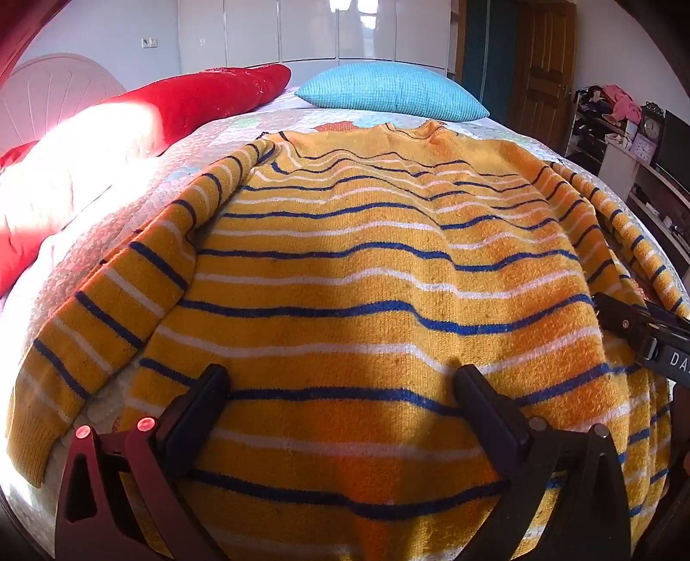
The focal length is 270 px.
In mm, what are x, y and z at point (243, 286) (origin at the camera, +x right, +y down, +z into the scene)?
(-53, -1, 134)

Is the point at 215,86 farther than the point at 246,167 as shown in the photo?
Yes

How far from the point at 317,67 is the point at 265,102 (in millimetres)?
1241

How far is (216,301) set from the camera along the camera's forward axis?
12.8 centimetres

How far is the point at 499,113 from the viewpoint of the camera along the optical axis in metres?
2.276

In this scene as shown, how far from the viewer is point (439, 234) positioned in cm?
14.9

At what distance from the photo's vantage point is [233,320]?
0.393 feet

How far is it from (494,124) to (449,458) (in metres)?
0.959

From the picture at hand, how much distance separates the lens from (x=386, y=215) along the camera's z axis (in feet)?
0.513

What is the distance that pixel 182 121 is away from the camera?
39.8 cm

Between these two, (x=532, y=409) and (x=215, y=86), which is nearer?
(x=532, y=409)

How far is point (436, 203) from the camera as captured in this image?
0.621 ft

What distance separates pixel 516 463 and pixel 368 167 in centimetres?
23.3

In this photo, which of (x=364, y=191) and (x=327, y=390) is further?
(x=364, y=191)

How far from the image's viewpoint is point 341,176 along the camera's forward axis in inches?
7.96

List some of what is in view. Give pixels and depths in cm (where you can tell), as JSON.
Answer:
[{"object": "yellow sweater", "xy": [367, 276], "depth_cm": 12.6}, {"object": "wooden door", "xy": [545, 69]}, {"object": "red blanket", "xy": [202, 103], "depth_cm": 42.9}, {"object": "turquoise pillow", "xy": [392, 92], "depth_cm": 44.9}]

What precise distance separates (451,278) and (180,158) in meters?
0.410

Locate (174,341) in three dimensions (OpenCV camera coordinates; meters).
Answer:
(-0.081, 0.025, 0.108)
